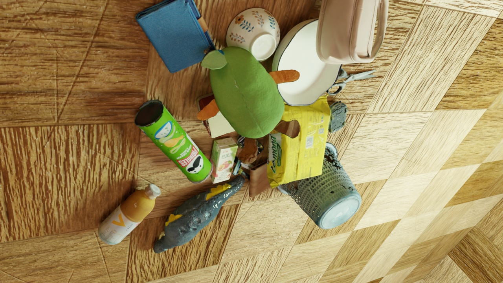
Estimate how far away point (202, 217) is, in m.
0.969
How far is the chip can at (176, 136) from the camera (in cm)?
81.5
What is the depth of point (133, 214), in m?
0.865
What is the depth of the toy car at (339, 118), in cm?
102.4
